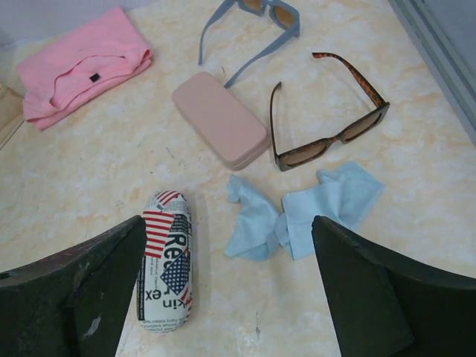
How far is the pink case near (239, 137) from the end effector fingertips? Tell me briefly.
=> approx 23.9 centimeters
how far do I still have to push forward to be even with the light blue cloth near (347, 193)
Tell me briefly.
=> Roughly 12.5 centimeters.
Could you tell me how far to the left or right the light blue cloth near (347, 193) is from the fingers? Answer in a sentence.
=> My estimate is 13.1 centimeters right.
